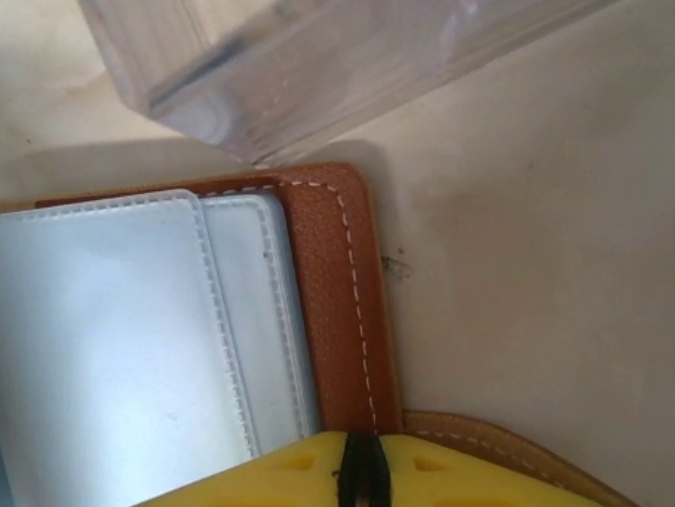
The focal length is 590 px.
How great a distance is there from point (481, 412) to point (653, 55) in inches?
2.22

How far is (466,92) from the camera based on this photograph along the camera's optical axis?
0.08 m

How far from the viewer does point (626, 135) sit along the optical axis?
0.07 m

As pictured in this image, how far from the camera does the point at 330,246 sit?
0.285 feet

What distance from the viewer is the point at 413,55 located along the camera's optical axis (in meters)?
0.08

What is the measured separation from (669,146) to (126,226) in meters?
0.08

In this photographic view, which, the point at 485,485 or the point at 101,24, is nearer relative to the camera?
the point at 485,485

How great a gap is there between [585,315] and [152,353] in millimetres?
70

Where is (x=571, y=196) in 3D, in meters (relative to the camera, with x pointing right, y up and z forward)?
(0.032, 0.008, 0.079)

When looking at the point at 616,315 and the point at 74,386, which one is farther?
the point at 74,386

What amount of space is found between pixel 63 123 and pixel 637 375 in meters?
0.10

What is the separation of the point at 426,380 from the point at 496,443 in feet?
0.05

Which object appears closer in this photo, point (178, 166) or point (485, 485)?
point (485, 485)

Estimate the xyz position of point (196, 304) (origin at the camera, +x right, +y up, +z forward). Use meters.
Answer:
(-0.022, -0.008, 0.095)

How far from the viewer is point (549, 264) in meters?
0.08

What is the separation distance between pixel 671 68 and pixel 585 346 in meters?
0.04

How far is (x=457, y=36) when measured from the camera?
7.8cm

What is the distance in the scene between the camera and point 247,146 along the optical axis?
0.297ft

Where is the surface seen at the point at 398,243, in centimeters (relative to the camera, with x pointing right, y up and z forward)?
(0.9, 0.1, 8.8)

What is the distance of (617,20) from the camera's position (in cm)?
7.2

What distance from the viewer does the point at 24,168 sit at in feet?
0.36
